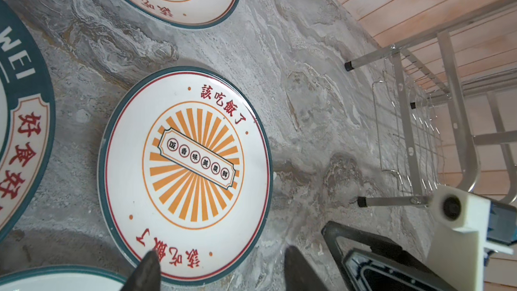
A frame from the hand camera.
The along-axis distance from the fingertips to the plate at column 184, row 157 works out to 5.4 in.
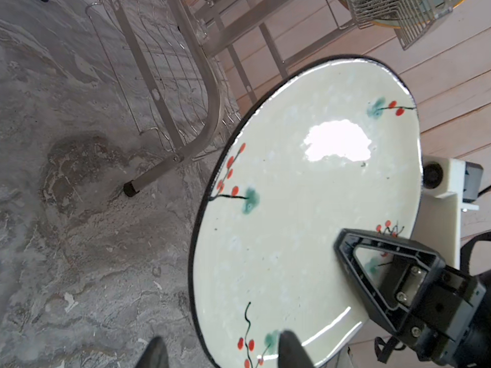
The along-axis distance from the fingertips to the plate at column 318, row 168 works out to 5.0 in.
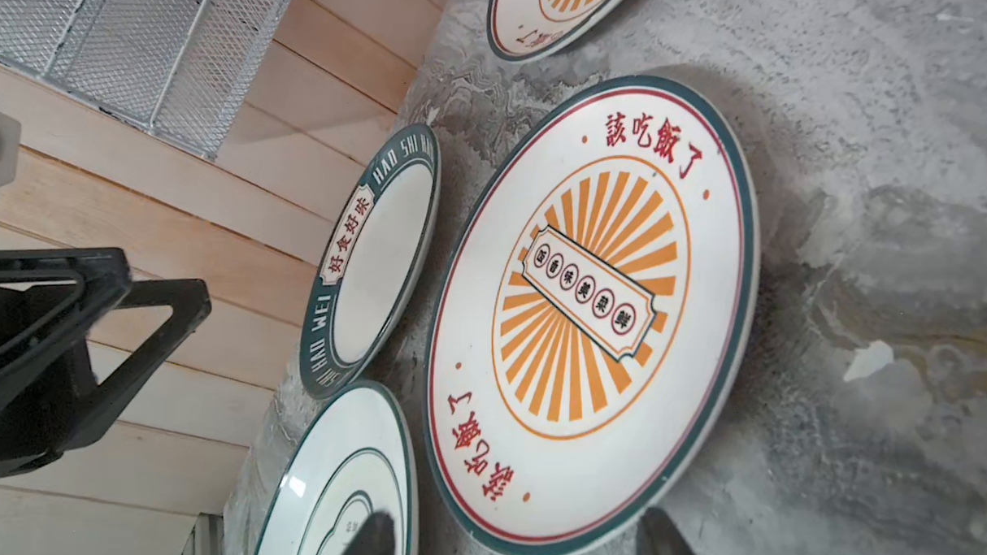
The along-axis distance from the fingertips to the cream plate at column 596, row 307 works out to 4.5 in.
